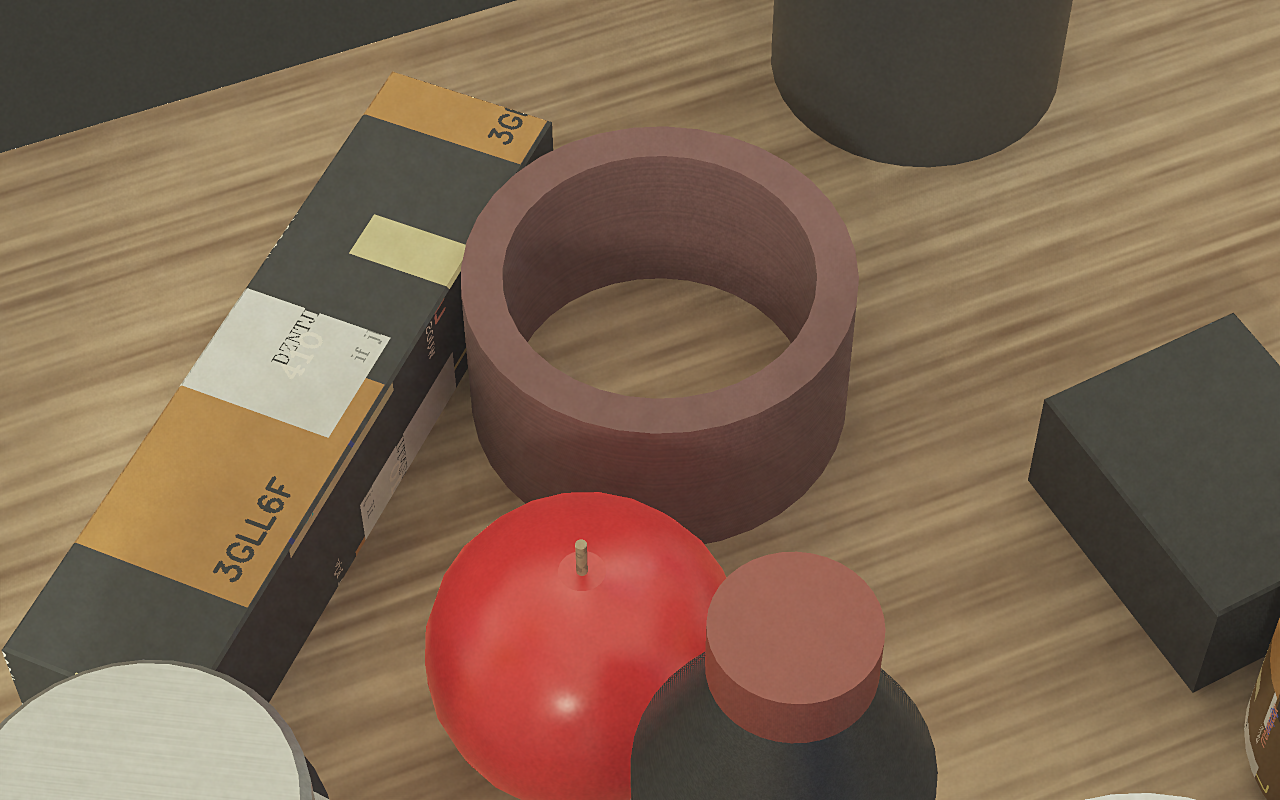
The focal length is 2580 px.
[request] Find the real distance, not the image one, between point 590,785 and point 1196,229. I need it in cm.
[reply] 25 centimetres
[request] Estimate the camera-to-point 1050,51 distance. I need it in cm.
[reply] 69 centimetres
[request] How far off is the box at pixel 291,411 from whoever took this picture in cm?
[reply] 61 centimetres
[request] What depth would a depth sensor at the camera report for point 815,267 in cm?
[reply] 62 centimetres
